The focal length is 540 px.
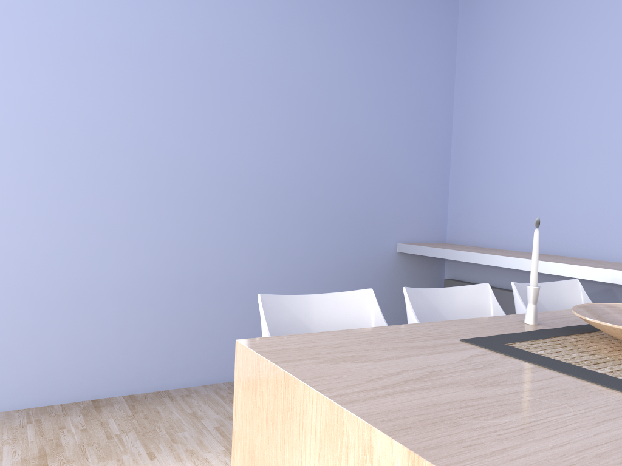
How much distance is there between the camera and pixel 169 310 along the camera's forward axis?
9.93ft

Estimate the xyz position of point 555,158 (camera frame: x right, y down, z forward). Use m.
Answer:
(1.46, -0.45, 3.23)

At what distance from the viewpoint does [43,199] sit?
2679mm

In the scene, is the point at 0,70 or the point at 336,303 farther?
the point at 0,70

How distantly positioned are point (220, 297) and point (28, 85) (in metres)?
1.49

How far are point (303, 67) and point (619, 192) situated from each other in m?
1.94

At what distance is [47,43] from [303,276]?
1.91 metres

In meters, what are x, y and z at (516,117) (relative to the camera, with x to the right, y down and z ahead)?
(1.32, -0.75, 3.48)

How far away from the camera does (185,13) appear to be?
297cm

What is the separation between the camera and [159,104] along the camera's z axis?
2.93 metres

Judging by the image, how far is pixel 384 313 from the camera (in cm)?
377

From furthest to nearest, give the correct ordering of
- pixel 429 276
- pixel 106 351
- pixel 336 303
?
pixel 429 276 > pixel 106 351 > pixel 336 303

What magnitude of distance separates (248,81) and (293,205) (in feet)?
2.59

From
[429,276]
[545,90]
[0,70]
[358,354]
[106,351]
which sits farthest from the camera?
[429,276]

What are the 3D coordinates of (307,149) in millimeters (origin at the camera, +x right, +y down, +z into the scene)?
(-25, -526, 3391)

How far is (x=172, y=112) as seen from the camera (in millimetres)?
2963

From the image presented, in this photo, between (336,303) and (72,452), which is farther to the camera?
(72,452)

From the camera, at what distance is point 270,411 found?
120 cm

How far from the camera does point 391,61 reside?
367cm

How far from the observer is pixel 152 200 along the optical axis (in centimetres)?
294

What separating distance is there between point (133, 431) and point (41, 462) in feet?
1.37

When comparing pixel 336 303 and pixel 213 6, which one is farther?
pixel 213 6

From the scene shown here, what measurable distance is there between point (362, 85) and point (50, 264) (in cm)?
218
